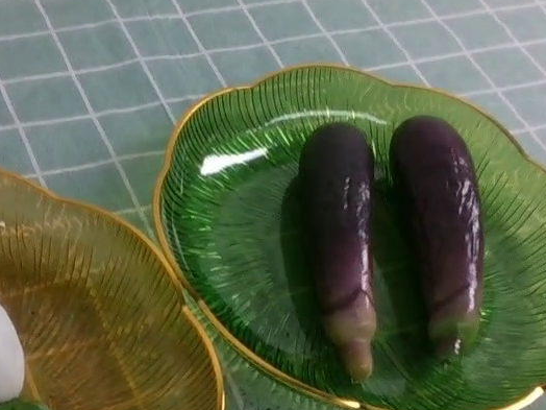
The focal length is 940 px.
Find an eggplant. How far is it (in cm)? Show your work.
Pixel: (432, 166)
Edge pixels: (413, 241), (482, 225)
Size in the image = sqrt((482 - 413)^2 + (241 - 225)^2) = 71 px
Physical size: about 3.8 cm
Depth = focal length * physical size / size in the image = 940 * 3.8 / 71 = 50.3 cm
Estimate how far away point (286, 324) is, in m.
0.506
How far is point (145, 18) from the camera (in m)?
0.652
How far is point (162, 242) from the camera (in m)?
0.477
